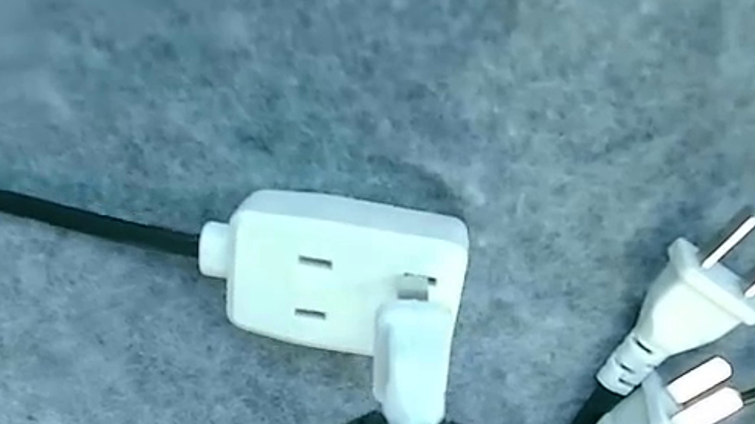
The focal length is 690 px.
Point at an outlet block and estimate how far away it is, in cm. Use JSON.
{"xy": [343, 274], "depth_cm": 14.1}
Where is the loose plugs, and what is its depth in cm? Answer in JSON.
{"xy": [700, 303], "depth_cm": 15.0}
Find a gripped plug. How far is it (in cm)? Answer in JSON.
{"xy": [409, 367], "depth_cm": 13.1}
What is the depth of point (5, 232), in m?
0.158
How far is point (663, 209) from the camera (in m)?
0.153
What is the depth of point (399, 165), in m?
0.149
